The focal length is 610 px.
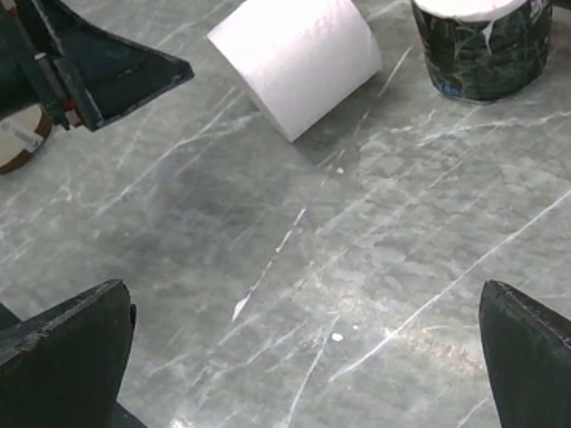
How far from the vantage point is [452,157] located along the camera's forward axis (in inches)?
18.80

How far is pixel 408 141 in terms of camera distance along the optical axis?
19.64 inches

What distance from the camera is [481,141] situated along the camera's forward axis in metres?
0.473

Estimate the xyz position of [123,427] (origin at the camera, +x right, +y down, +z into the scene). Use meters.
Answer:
(-0.128, 0.169, 0.489)

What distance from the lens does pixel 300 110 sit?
0.480 m

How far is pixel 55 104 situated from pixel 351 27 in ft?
0.722

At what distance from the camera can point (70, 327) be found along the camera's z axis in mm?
117

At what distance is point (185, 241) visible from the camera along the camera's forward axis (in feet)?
1.784

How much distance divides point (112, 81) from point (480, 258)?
0.927 feet

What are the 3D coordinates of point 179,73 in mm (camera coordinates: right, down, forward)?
(-75, -100, 438)

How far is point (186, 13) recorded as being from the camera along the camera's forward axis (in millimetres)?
687

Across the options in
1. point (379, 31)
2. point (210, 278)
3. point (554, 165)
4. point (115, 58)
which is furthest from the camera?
point (379, 31)

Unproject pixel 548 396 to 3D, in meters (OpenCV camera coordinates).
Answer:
(0.044, 0.031, 0.100)

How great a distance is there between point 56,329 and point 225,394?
0.370 m

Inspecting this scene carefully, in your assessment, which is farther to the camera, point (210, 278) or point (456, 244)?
point (210, 278)

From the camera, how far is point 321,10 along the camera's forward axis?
1.513 ft

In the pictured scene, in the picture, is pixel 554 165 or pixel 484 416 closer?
pixel 484 416

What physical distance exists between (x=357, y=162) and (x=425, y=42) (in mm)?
110

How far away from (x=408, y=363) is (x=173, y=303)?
20.8 centimetres

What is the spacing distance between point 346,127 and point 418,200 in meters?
0.101

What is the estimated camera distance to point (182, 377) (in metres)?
0.485

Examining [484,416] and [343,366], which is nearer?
[484,416]

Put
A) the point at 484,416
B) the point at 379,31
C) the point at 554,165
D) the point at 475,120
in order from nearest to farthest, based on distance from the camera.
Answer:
the point at 484,416
the point at 554,165
the point at 475,120
the point at 379,31
